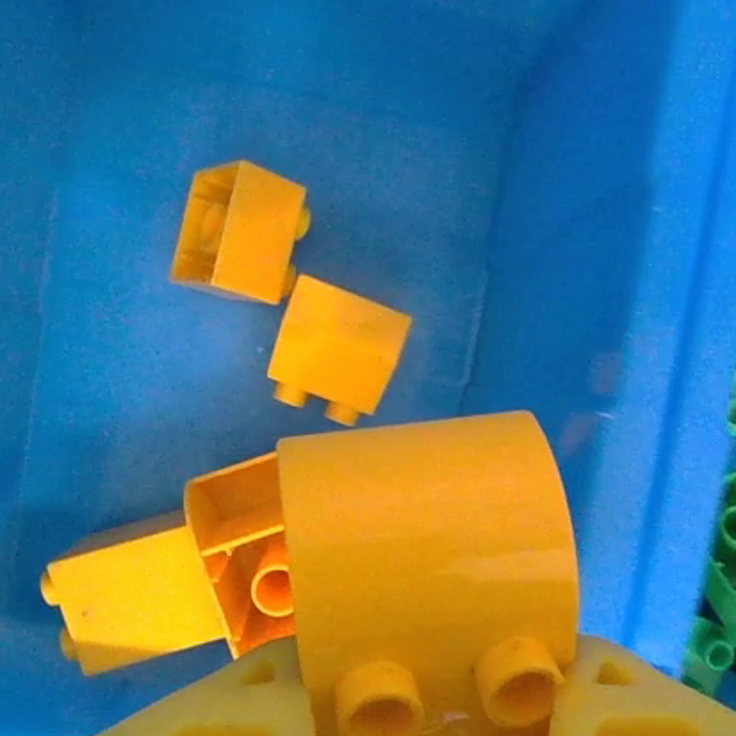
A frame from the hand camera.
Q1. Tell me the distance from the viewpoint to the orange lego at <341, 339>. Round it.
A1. About 18 centimetres.

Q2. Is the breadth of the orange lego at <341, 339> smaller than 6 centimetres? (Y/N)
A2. Y.

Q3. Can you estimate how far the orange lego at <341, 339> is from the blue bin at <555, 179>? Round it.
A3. About 7 centimetres.

